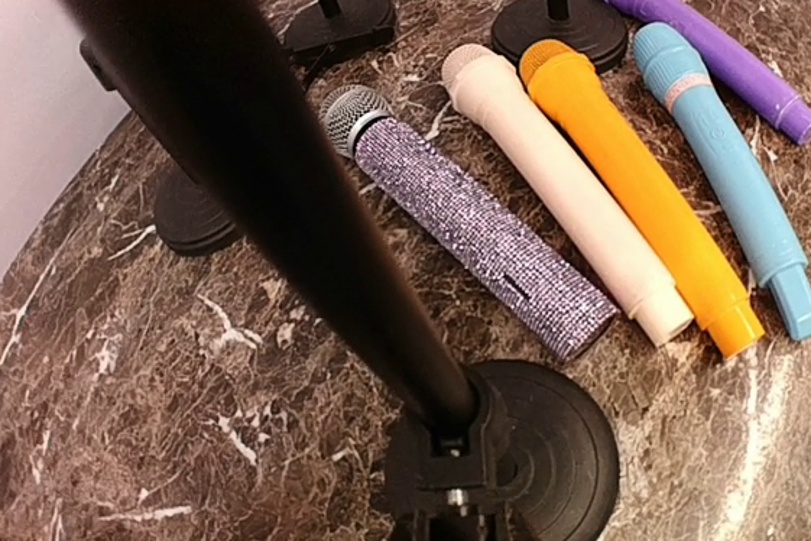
To turn away from the stand at pixel (x=576, y=19), should the wrist camera pan right or left? Return JSON.
Answer: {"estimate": "left"}
If the camera were rotated 180 degrees about its viewing axis, would the bright blue microphone appear to the right of the gripper? Return JSON.
Answer: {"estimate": "no"}
If this photo were mirrored left to right, would the bright blue microphone end up on the right half? Return JSON.
Answer: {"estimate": "no"}
Which side should I shove the stand at pixel (x=576, y=19) from, right or left, so it slides out of the frame across the more distant side edge? Return JSON.
Answer: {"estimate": "right"}
